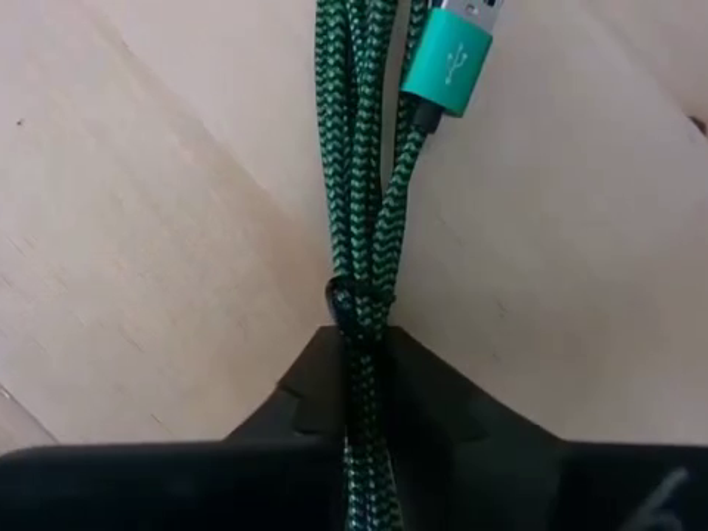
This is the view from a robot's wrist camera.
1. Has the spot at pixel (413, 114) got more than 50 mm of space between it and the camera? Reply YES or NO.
YES
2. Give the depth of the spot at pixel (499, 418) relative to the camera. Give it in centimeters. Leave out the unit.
6.7
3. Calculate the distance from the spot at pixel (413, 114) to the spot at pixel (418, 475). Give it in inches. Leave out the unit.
2.6
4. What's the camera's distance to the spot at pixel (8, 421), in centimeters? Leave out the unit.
10.4
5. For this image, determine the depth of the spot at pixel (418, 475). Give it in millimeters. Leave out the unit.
70
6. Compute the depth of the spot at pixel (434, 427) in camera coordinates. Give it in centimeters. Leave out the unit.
6.4
